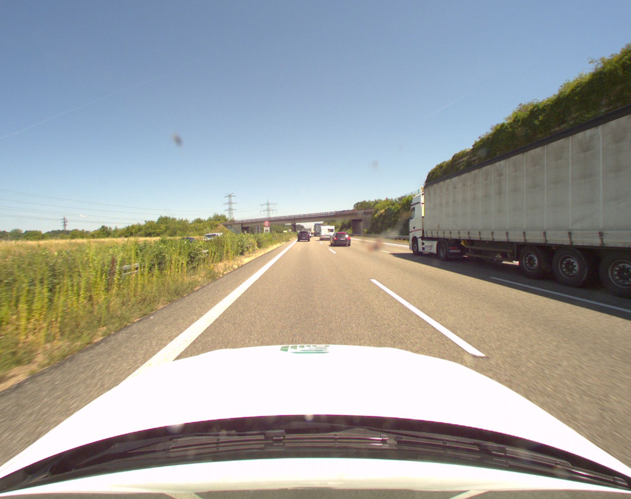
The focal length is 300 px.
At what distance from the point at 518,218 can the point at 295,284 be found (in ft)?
23.9

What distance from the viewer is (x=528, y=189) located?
9.44m

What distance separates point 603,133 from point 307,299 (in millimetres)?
7621

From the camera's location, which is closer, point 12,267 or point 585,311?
point 12,267

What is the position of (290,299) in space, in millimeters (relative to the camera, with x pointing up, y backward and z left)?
(-1087, -6926, 585)

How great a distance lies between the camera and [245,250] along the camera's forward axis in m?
20.3

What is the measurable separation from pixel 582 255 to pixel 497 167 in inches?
159

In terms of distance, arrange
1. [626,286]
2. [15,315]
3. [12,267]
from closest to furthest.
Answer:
[15,315]
[12,267]
[626,286]

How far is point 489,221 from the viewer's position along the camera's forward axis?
11.4 m

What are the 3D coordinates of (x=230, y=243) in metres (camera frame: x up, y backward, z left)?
(0.36, -16.63, 4.71)

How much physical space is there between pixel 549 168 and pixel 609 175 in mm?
1671

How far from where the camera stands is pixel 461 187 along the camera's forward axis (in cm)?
1332

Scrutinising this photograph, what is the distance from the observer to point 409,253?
20.4 m

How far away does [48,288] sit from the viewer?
4.92m

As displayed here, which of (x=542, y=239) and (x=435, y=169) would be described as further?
(x=435, y=169)

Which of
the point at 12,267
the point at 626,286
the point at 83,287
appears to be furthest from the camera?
the point at 626,286

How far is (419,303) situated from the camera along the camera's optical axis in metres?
6.53

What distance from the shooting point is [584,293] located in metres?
7.37

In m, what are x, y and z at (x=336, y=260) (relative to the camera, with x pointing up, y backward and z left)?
(-0.53, -16.33, -1.06)

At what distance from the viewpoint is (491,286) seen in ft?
27.3

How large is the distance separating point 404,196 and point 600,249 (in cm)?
5688

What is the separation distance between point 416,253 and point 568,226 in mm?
12210

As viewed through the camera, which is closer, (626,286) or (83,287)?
(83,287)
